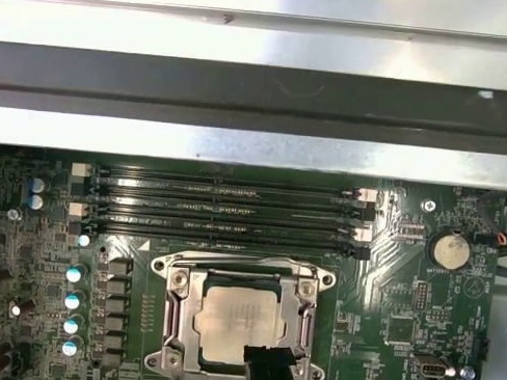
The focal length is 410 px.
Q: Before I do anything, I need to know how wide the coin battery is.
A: 0.9 in.
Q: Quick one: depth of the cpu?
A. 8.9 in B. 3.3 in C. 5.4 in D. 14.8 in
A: A. 8.9 in
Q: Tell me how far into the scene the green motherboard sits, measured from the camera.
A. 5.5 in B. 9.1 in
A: B. 9.1 in
